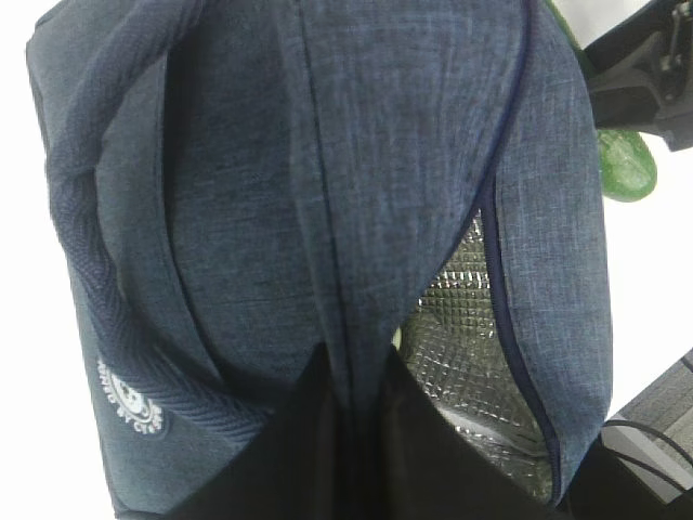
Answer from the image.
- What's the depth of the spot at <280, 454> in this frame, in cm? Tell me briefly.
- In this image, the depth of the spot at <280, 454> is roughly 7.6 cm.
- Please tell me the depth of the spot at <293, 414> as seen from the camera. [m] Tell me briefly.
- Seen from the camera, the spot at <293, 414> lies at a depth of 0.087 m.
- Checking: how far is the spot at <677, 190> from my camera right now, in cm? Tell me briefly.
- The spot at <677, 190> has a depth from the camera of 37.6 cm.
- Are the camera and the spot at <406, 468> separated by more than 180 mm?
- no
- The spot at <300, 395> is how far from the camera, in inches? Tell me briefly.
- The spot at <300, 395> has a depth from the camera of 3.7 in.
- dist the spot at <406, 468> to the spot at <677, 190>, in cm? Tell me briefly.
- Straight-line distance, the spot at <406, 468> to the spot at <677, 190>: 38.1 cm.
